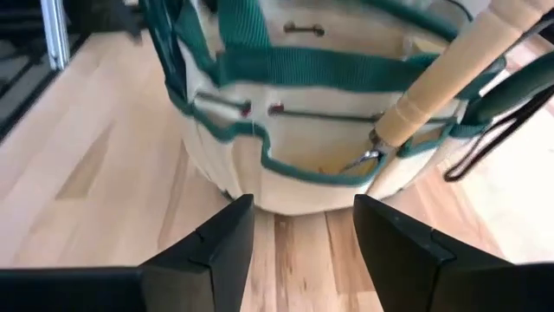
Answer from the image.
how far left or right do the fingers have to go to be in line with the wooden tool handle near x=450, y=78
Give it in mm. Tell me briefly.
Just about 58 mm to the right.

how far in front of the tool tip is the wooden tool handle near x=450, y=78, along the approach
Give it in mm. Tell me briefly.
That'd be 21 mm.

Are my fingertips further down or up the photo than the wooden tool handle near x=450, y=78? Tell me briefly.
The fingertips are further down in the photo.

